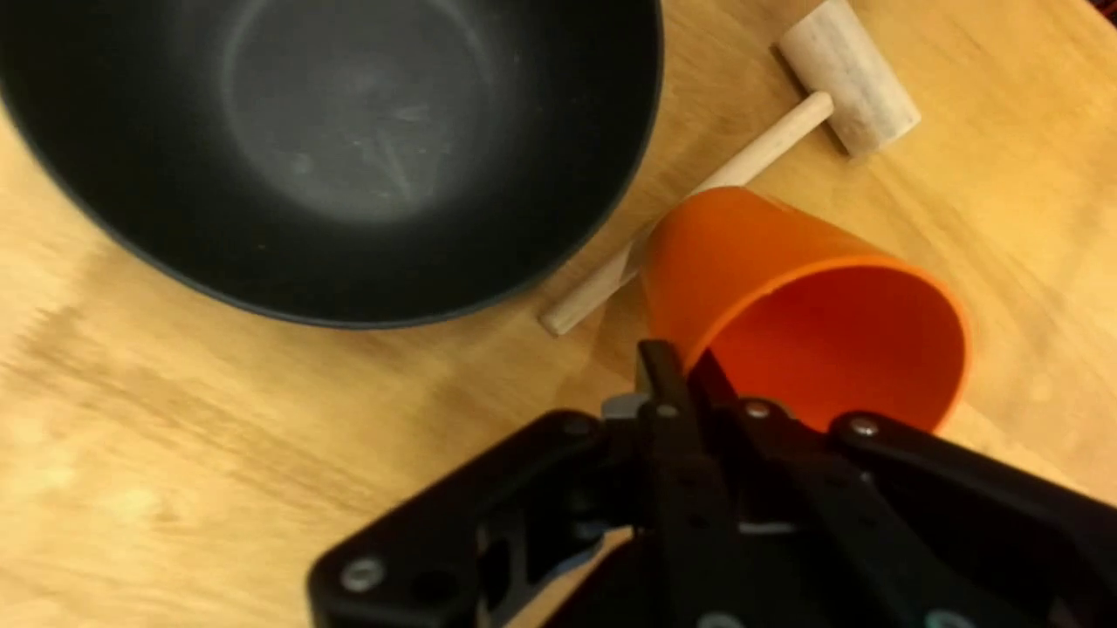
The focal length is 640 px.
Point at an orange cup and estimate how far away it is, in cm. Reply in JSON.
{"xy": [743, 236], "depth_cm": 18.5}
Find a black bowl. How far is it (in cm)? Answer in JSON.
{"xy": [366, 105], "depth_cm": 23.1}
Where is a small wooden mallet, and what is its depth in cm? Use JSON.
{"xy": [851, 78], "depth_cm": 26.0}
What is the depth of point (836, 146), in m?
0.286
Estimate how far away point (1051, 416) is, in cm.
31.4
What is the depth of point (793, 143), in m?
0.266
